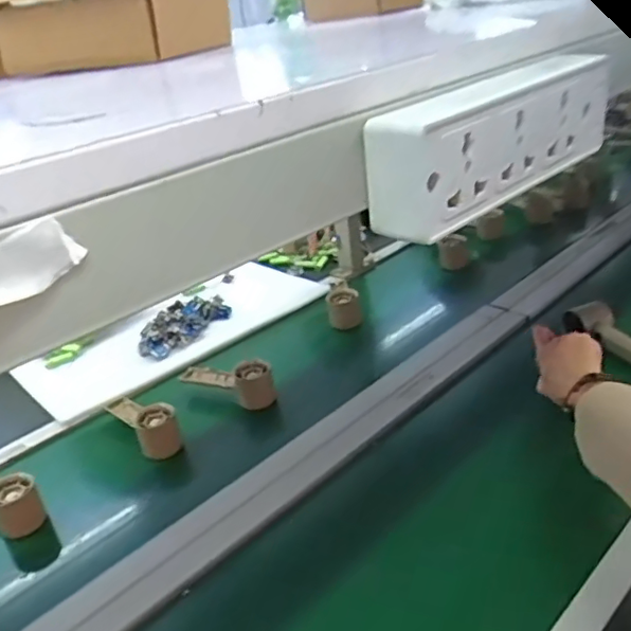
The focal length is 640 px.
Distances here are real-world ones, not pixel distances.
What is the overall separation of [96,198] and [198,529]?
0.610 metres

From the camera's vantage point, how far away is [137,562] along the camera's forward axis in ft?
2.254

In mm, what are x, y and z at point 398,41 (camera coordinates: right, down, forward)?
(92, -303, 712)

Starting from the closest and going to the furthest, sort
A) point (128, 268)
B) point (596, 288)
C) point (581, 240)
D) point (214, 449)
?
point (128, 268), point (214, 449), point (596, 288), point (581, 240)

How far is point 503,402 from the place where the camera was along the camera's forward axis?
2.811 ft

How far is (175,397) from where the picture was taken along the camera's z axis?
3.351 ft

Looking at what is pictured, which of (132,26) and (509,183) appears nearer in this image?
(509,183)

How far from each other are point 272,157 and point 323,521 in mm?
602

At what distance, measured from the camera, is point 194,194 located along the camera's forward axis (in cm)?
21.7

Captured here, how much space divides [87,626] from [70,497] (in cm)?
50.2

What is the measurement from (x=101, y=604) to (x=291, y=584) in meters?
0.194

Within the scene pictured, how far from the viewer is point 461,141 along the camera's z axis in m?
0.261

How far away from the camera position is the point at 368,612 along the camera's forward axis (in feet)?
2.181

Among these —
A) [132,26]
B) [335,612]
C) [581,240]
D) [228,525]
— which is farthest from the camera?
[581,240]

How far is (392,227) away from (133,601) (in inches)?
21.49

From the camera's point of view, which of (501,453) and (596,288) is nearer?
(501,453)

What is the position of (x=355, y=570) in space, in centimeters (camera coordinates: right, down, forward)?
(4.3, 27.9, 70.5)

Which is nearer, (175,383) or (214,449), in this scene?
(214,449)

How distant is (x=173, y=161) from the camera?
0.207m

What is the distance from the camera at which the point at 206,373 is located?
1012 millimetres

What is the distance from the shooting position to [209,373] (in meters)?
1.014

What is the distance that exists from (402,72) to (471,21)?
456mm

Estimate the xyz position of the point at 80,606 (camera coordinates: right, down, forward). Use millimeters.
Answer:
(-233, 289, 640)
